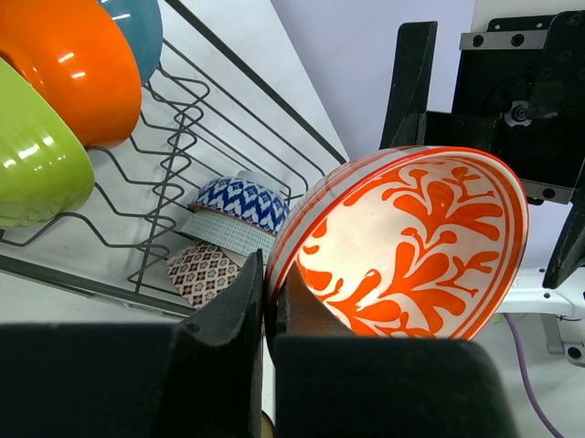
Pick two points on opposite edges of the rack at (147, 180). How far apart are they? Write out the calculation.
Real span ≈ 27.6 cm
Opposite edges: (60, 287), (259, 75)
Span in the image = √((259 - 60)² + (287 - 75)²) = 291 px
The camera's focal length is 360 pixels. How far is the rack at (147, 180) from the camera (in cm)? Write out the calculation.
Distance = focal length · real span / span in the image = 360 · 27.6 / 291 = 34.1 cm
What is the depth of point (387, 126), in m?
0.202
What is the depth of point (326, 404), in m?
0.029
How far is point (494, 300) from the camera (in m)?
0.162
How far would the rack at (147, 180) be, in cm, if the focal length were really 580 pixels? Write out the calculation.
Distance = focal length · real span / span in the image = 580 · 27.6 / 291 = 55.0 cm
